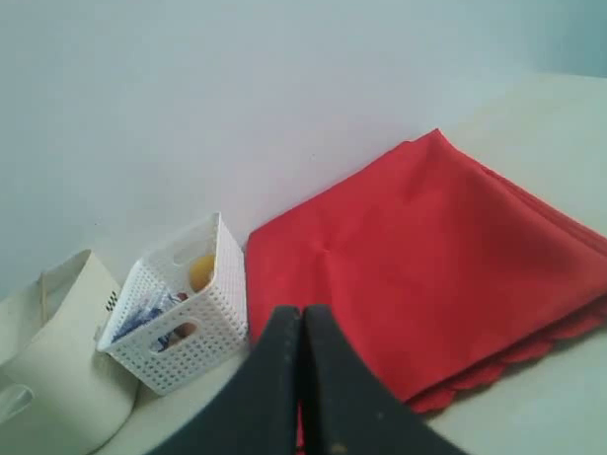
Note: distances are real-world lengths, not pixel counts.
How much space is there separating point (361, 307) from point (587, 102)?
360mm

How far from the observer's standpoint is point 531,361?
33.2 centimetres

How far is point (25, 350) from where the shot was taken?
17.90 inches

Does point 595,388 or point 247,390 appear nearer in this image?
point 247,390

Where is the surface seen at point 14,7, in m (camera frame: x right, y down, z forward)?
(-0.327, -0.249, 0.541)

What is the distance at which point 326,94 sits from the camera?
655 mm

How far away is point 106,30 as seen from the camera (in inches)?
22.42

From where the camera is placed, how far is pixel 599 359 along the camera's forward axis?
308 millimetres

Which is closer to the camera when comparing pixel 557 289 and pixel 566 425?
pixel 566 425

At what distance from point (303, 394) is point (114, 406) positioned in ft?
1.588

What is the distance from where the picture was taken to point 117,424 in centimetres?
52.1

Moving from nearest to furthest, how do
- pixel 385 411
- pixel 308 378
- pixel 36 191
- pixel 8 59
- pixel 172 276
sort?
pixel 385 411 < pixel 308 378 < pixel 8 59 < pixel 36 191 < pixel 172 276

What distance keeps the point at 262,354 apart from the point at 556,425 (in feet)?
0.875

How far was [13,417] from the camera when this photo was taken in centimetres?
47.4

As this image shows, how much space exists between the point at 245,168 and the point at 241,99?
95 millimetres

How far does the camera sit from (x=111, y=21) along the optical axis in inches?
22.33

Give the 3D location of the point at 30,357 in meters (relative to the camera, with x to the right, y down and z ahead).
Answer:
(-0.254, 0.121, 0.459)
